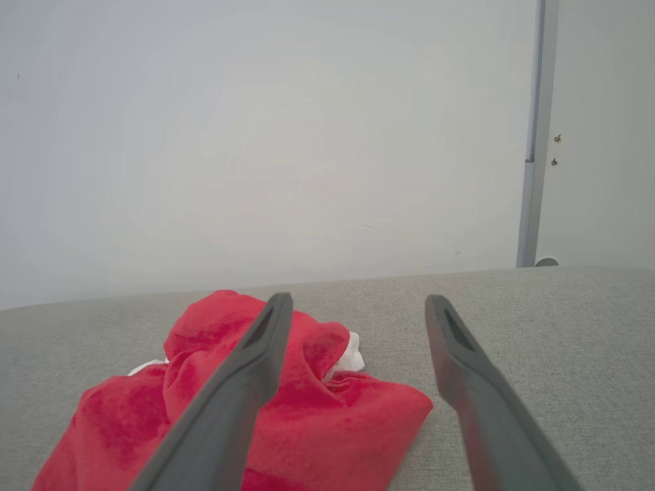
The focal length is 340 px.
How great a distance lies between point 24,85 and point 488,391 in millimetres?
759

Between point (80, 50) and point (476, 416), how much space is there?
2.252 feet

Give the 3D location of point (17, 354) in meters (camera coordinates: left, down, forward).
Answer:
(0.393, 0.139, 0.438)

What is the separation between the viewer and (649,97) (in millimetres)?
468

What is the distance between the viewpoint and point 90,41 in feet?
1.666

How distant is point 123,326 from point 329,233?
12.78 inches

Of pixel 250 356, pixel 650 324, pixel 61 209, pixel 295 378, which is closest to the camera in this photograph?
pixel 250 356

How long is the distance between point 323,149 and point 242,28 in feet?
0.655

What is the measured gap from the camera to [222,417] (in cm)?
7.2

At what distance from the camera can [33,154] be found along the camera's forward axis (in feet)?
1.937

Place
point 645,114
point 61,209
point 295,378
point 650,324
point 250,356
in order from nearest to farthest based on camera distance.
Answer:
point 250,356 → point 295,378 → point 650,324 → point 645,114 → point 61,209

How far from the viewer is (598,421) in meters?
0.203

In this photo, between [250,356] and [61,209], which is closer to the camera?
[250,356]

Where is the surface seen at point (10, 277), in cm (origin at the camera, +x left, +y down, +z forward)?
(65.0, 6.6, 71.2)

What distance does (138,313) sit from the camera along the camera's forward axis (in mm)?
474

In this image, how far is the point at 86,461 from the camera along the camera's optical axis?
185 millimetres

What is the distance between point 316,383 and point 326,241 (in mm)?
419

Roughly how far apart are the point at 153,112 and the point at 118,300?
0.297 metres

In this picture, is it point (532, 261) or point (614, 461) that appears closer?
point (614, 461)

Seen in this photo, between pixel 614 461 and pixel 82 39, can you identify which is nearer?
pixel 614 461

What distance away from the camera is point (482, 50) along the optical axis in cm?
45.6

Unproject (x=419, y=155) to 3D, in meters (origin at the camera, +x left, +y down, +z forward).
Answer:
(-0.143, -0.142, 0.517)

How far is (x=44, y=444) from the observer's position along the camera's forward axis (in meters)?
0.284
